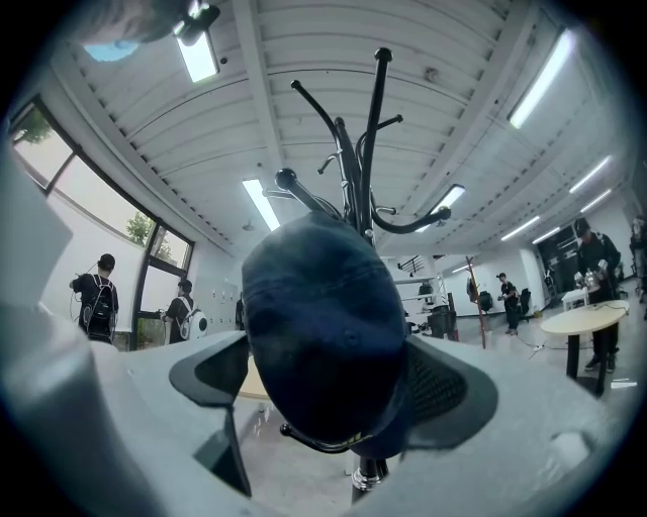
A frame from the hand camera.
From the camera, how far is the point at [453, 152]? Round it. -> 1.2 metres
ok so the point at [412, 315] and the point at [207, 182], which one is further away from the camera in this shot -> the point at [412, 315]
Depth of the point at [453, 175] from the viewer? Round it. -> 1.6 metres
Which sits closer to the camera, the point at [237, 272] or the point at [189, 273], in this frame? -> the point at [189, 273]
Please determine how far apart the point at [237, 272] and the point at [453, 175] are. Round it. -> 5.0 metres
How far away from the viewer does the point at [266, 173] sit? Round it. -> 1.6 metres
